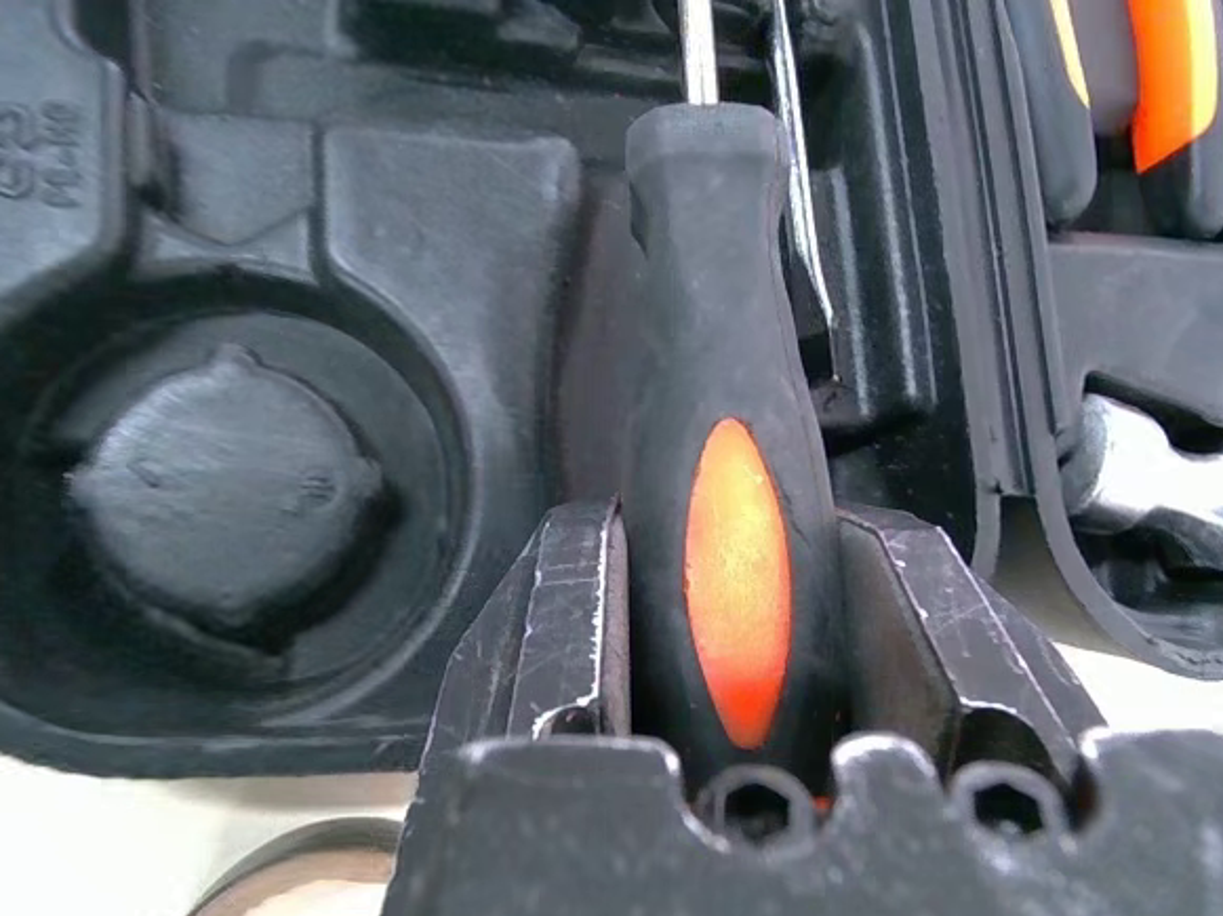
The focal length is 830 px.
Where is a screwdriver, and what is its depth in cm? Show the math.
Location: (727, 485)
Endpoints: (636, 403), (806, 392)
Apparent size = sqrt((806 - 636)^2 + (403 - 392)^2) = 170 px
Actual size: about 1.8 cm
Distance from the camera = focal length * actual size / apparent size = 830 * 1.8 / 170 = 8.8 cm
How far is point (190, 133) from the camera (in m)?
0.099
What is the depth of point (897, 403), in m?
0.124
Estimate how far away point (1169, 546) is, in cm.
13.6
